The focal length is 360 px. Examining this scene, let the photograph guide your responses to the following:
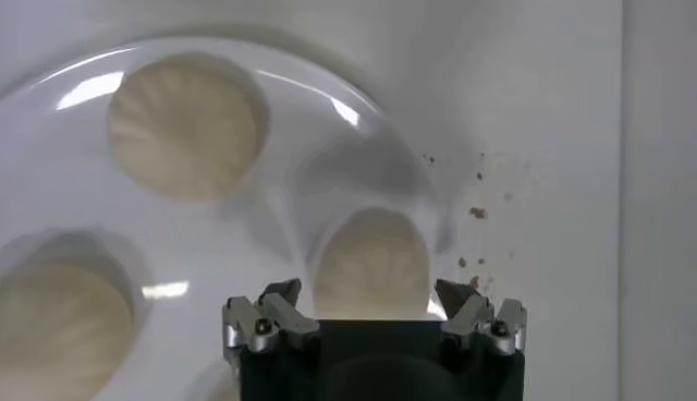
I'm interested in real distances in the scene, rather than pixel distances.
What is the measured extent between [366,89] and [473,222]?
0.432 feet

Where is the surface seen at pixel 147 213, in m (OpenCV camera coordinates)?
(-0.126, 0.007, 0.218)

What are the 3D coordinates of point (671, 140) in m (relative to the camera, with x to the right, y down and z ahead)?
(0.259, -0.050, 0.287)

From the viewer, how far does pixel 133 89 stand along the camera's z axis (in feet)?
0.65

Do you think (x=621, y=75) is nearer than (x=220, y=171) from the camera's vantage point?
No

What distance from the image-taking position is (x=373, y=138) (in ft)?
0.81

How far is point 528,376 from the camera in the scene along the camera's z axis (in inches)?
11.49

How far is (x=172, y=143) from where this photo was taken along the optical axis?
204 mm

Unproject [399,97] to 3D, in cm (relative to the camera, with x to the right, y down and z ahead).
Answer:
(3.5, -7.8, 26.7)

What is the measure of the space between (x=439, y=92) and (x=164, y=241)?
221 millimetres

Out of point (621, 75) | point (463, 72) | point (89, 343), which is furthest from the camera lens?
point (621, 75)

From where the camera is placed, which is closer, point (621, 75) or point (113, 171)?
point (113, 171)

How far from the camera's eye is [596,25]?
1.027 ft

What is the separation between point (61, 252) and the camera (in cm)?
20.5

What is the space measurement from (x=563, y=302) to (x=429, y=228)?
0.14 metres

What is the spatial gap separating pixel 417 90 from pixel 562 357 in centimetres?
25.4

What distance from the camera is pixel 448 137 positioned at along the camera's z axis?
0.908 ft

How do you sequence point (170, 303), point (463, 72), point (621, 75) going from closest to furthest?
point (170, 303) < point (463, 72) < point (621, 75)

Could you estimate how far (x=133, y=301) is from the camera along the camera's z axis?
21.7 centimetres

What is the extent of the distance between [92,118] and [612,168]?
398 mm

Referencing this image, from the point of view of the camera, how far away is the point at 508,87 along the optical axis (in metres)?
0.29

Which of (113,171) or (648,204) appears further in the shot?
(648,204)

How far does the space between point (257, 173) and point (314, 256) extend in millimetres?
68
